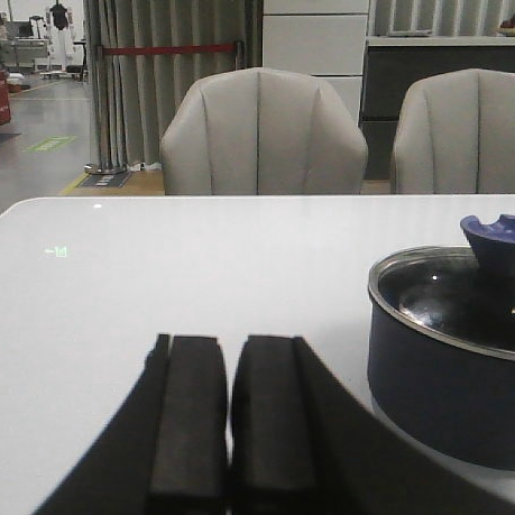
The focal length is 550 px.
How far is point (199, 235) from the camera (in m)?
0.746
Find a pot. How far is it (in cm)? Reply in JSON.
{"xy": [480, 359], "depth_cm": 31.3}
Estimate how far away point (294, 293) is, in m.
0.583
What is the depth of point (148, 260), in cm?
66.6
